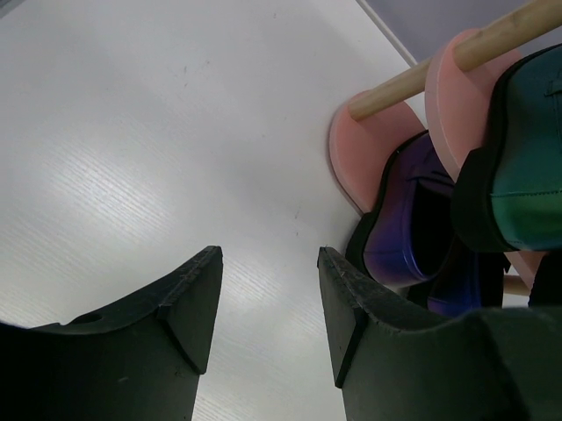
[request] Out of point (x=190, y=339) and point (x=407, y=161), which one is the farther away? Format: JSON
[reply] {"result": "point (x=407, y=161)"}
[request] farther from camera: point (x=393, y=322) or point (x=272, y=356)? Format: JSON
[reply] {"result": "point (x=272, y=356)"}
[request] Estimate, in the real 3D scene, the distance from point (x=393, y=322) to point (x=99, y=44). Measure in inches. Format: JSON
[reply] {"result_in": 16.7}
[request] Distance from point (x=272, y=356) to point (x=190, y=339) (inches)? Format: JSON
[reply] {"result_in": 14.0}
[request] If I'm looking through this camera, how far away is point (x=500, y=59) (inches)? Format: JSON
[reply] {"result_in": 14.2}
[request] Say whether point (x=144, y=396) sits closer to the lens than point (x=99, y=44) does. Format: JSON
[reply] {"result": true}
